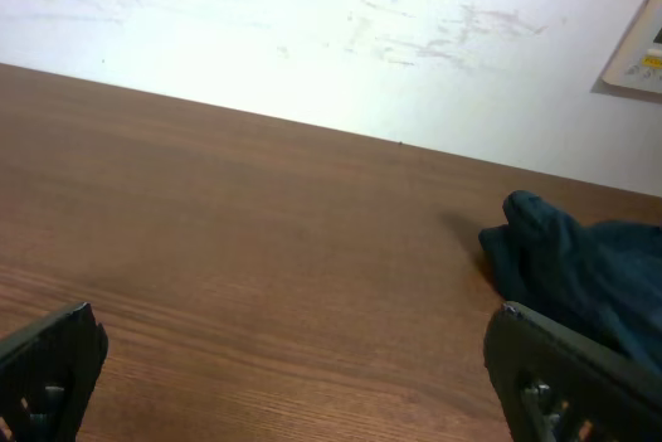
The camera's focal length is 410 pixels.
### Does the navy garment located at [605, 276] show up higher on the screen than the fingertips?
yes

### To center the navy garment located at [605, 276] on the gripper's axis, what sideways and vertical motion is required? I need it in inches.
8.9 to the right / 3.6 down

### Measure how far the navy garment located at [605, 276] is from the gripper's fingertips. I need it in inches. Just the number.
11.8

